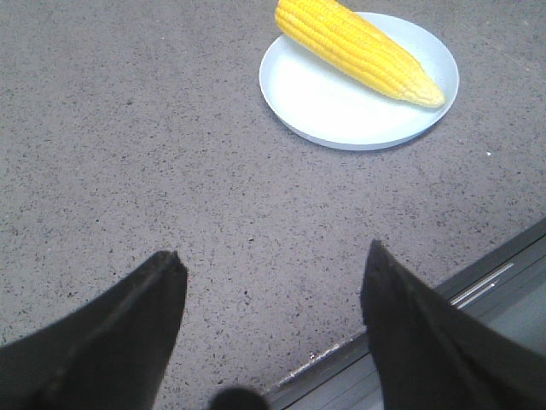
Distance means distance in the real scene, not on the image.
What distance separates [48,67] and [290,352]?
15.59 inches

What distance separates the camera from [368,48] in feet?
1.22

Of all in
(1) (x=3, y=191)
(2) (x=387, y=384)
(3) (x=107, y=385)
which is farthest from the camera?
(1) (x=3, y=191)

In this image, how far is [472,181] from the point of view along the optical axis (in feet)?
1.11

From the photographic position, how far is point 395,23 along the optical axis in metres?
0.43

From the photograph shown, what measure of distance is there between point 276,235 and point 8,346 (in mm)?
256

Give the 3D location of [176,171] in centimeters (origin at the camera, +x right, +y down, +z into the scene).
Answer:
(-8.5, -1.3, 36.4)

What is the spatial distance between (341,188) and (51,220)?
0.24 meters

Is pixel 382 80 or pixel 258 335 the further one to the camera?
pixel 382 80

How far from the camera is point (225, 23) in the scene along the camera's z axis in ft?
1.58

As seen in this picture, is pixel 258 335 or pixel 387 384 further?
pixel 258 335

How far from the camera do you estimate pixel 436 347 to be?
79mm

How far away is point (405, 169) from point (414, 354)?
0.28 metres

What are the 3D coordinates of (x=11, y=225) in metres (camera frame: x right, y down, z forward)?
(-0.214, 0.032, 0.344)

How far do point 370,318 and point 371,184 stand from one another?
0.24 m

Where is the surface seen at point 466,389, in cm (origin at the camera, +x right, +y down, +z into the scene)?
(3.1, 3.3, 6.9)

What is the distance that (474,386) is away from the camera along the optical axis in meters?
0.07

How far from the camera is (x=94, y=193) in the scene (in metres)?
0.36

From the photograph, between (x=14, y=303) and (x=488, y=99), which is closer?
(x=14, y=303)

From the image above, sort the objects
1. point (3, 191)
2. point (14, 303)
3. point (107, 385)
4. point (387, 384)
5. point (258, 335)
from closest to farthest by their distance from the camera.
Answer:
point (107, 385) → point (387, 384) → point (258, 335) → point (14, 303) → point (3, 191)

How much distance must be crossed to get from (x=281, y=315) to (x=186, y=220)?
0.11 m

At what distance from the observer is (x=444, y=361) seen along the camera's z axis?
7.6 centimetres

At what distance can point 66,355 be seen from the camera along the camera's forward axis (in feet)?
0.22
